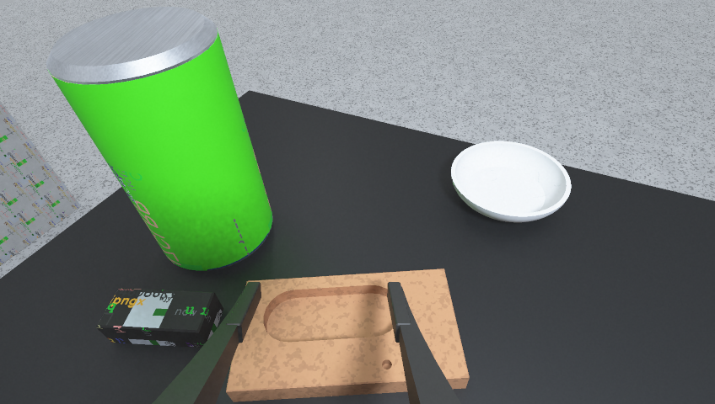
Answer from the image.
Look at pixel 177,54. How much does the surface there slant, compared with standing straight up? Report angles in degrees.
45
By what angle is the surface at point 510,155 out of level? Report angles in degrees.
56
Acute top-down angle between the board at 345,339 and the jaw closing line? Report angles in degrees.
1
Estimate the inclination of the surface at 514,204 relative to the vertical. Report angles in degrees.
90
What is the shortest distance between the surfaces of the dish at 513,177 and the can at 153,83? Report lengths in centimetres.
11.2
